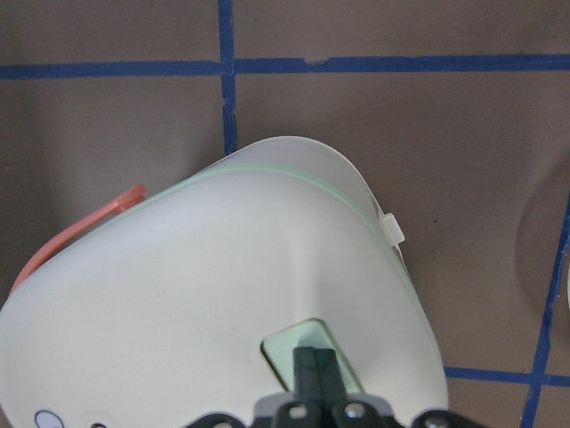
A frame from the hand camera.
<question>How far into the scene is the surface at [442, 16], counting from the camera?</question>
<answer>roughly 27.9 centimeters</answer>
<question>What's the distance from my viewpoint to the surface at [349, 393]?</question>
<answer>roughly 14.6 centimeters</answer>
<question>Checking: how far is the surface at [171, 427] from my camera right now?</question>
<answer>roughly 16.8 centimeters</answer>
